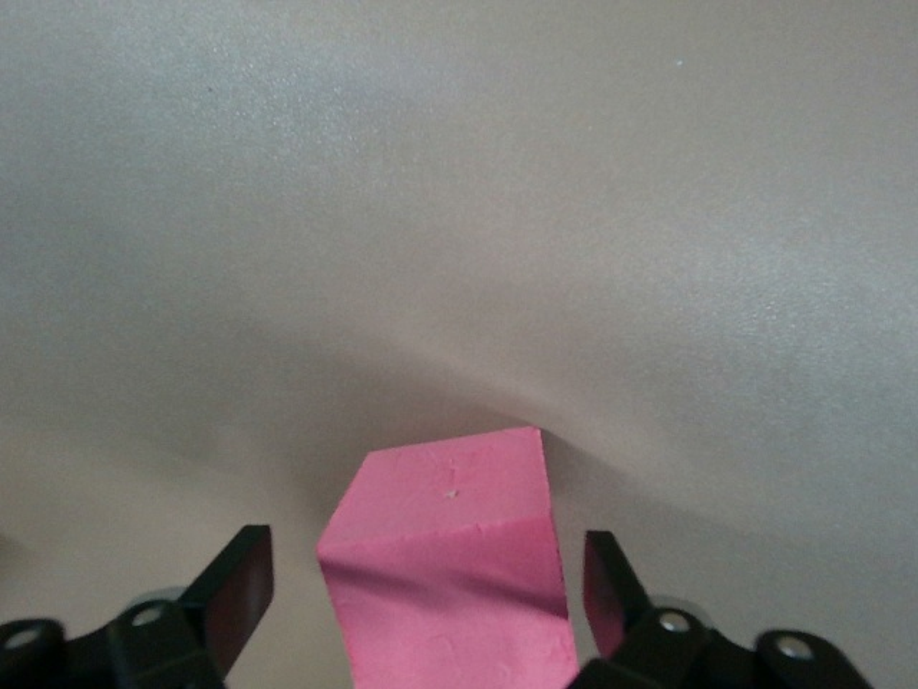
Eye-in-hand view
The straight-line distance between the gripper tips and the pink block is 3.4 cm.
